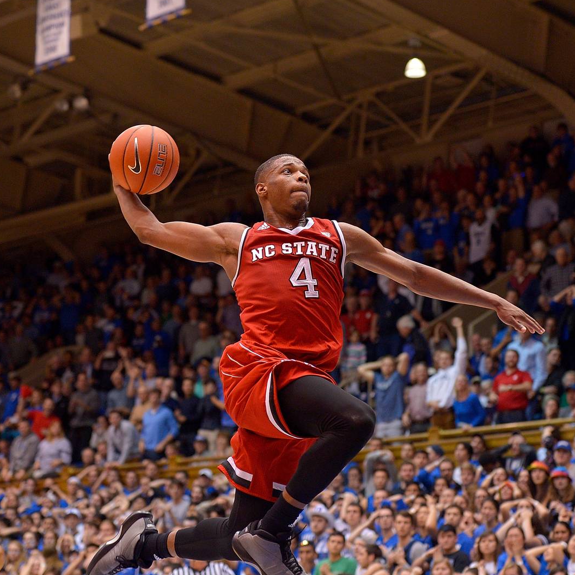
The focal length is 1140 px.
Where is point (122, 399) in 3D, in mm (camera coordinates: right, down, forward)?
(-2642, 1797, 18293)

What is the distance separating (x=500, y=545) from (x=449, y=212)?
8558 mm

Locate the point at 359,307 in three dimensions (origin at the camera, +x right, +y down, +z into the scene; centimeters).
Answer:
(108, 30, 1732)

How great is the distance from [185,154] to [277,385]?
1992 centimetres

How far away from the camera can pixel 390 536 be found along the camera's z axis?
11674 mm

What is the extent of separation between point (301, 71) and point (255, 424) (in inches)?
652

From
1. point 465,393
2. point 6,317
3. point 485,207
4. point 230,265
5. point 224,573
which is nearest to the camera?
point 230,265

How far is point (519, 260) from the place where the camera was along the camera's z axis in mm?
15386

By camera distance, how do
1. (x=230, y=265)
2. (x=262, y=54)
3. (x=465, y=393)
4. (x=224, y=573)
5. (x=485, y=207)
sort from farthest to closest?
(x=262, y=54), (x=485, y=207), (x=465, y=393), (x=224, y=573), (x=230, y=265)

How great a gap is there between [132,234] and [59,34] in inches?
484

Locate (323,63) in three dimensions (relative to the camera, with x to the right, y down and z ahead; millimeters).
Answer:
(614, -3857, 19655)

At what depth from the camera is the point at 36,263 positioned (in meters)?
28.6

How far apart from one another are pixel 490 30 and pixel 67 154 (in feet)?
36.3

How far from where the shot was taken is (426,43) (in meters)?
19.9

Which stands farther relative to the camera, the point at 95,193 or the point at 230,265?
the point at 95,193

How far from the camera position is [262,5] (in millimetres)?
19036

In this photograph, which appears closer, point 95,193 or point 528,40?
point 528,40

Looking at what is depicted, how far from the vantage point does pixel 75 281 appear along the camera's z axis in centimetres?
2438

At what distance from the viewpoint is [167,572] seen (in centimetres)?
1241

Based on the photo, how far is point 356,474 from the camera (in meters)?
13.4

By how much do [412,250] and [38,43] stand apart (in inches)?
250

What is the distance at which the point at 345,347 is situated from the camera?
16.9 meters
